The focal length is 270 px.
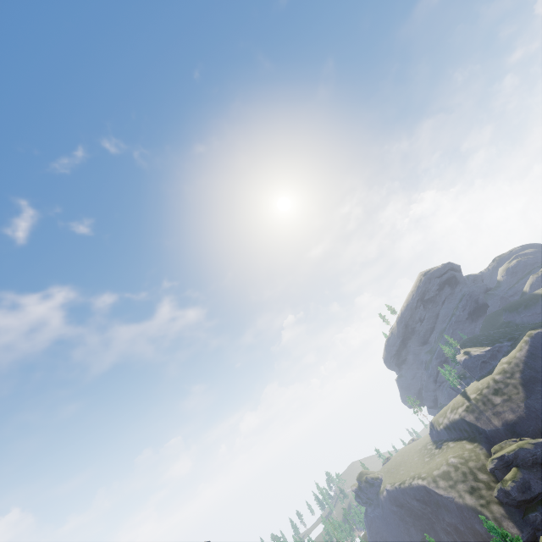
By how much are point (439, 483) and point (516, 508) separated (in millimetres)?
17308

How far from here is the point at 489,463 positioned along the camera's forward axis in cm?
6919

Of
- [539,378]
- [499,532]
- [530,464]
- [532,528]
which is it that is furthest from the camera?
[539,378]

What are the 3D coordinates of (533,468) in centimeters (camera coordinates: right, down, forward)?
(6113, 4597, 6300)

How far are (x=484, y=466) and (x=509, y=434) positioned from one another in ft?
37.7

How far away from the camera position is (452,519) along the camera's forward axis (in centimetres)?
7000

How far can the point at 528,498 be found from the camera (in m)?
59.2

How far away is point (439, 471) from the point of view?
78188 mm

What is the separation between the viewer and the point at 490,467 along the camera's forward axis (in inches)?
2687

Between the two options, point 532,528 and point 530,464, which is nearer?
point 532,528

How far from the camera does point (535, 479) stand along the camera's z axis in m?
60.9

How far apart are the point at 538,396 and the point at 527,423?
8.62 metres

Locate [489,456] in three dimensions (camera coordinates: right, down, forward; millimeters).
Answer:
(59748, 50699, 74250)

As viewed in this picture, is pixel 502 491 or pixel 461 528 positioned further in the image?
pixel 461 528

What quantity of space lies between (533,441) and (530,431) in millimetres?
6796

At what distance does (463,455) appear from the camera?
78125mm

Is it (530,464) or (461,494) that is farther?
(461,494)

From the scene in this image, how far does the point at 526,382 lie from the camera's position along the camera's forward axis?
261 feet

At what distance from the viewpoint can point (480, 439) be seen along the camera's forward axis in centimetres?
7925

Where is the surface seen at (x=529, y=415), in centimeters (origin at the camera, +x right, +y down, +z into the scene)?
(7005, 3910, 7338)

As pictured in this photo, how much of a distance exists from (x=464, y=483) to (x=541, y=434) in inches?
917

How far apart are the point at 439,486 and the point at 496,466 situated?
1659cm

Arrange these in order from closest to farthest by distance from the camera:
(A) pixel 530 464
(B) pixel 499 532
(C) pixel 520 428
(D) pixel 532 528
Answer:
1. (B) pixel 499 532
2. (D) pixel 532 528
3. (A) pixel 530 464
4. (C) pixel 520 428
